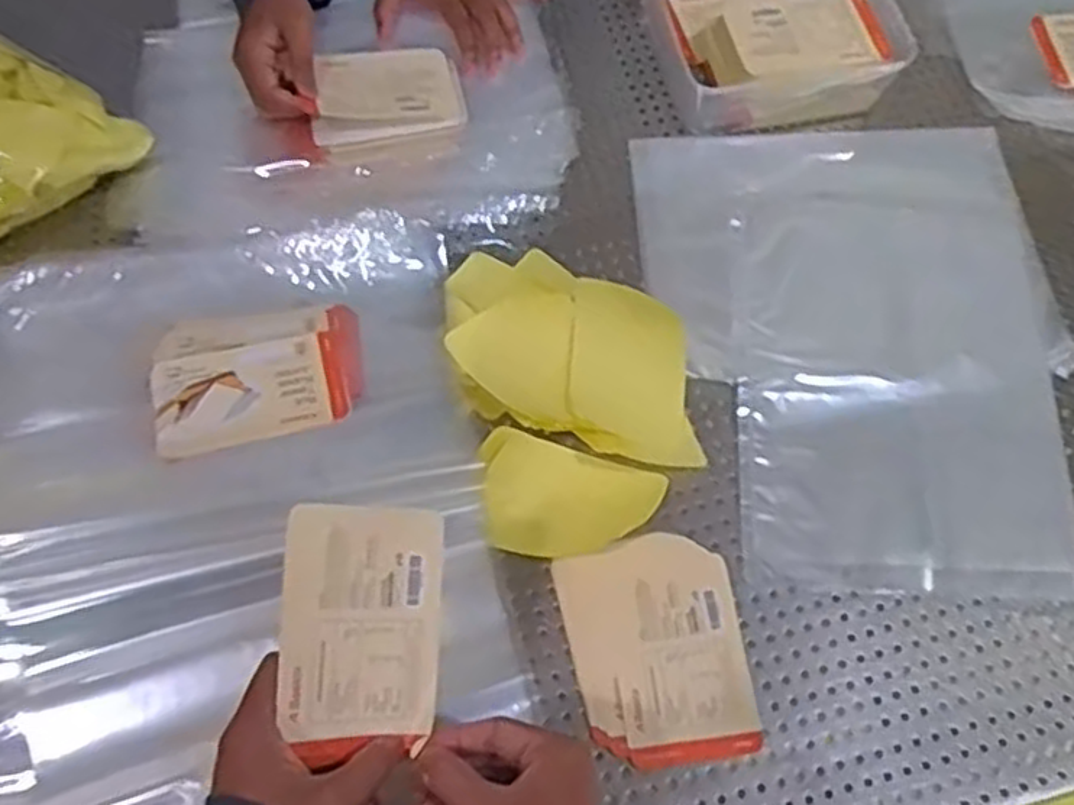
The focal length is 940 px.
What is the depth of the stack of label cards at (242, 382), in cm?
67.2
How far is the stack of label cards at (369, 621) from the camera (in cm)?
48.5
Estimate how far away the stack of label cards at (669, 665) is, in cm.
61.8
